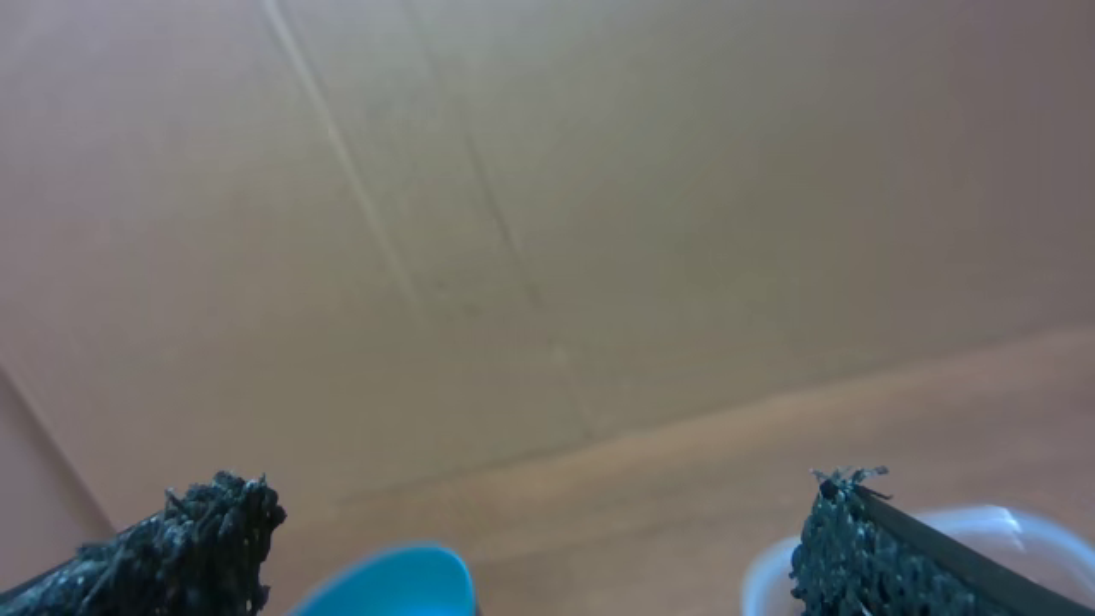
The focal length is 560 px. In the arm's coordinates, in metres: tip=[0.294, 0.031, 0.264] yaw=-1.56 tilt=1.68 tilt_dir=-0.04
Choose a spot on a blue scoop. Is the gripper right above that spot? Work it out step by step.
Blue scoop: at (408, 582)
Spot straight below the gripper: below the picture
Error right in the picture ≈ -0.192 m
Error up in the picture ≈ 0.247 m
Picture right, in the arm's axes = (cos(yaw), sin(yaw)) = (cos(-1.56), sin(-1.56)) = (0.011, -1.000)
Picture up, in the arm's axes = (-sin(yaw), cos(yaw)) = (1.000, 0.011)
Move = error right · picture right + error up · picture up = -0.192 · (0.011, -1.000) + 0.247 · (1.000, 0.011) = (0.245, 0.195) m
Goal = tip + move = (0.294, 0.031) + (0.245, 0.195) = (0.539, 0.226) m
Distance to move = √(0.245² + 0.195²) = 0.313 m
Lined up (within 0.02 m)? 0.313 ≥ 0.02, so no
